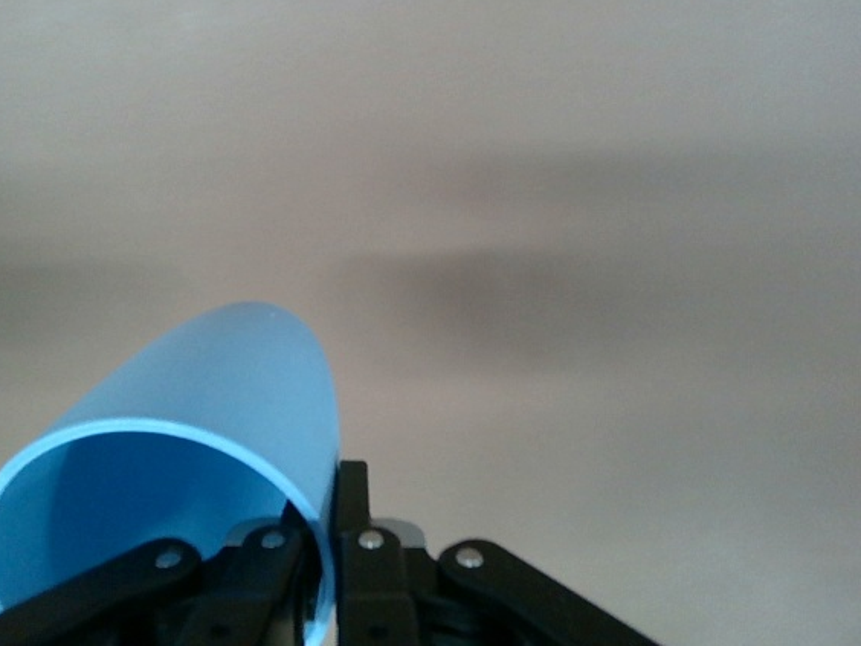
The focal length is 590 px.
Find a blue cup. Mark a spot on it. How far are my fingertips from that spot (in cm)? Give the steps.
Where the fingertips would meet: pixel (337, 497), depth ≈ 16.4 cm
Blue cup: pixel (211, 431), depth ≈ 11.8 cm
Ahead = object depth - fingertip depth = 11.8 - 16.4 = -4.6 cm
Right of the fingertips ≈ -2.2 cm
Down from the fingertips ≈ -3.0 cm
Distance = sqrt(ahead^2 + right^2 + down^2) = sqrt((-4.6)^2 + (-2.2)^2 + (-3.0)^2) = 5.9 cm
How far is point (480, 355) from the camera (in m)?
0.41
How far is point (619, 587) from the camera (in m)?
0.49
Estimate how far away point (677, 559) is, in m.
0.48
